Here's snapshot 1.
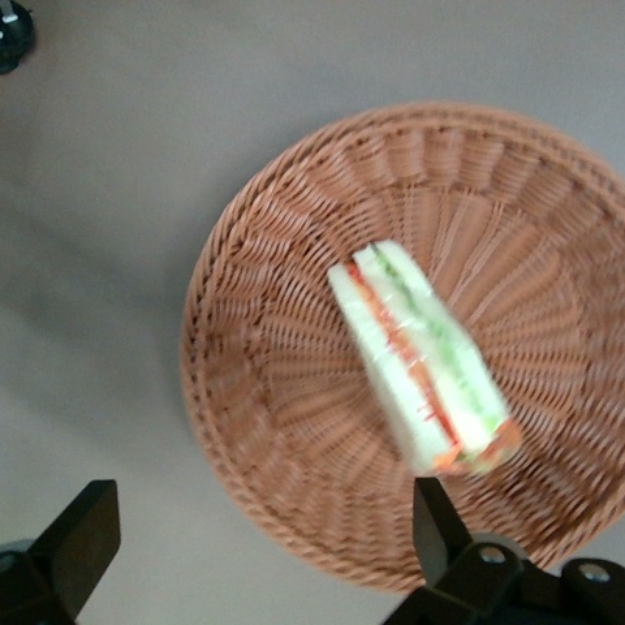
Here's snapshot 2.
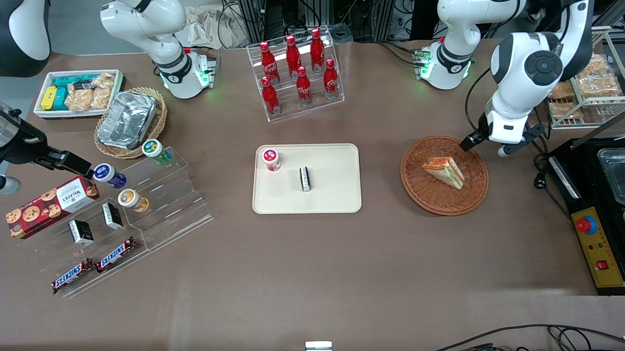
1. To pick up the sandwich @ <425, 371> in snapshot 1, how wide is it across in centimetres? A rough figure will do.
About 6 centimetres, judging by the image.
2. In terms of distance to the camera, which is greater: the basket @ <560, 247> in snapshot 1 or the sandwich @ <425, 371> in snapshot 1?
the basket
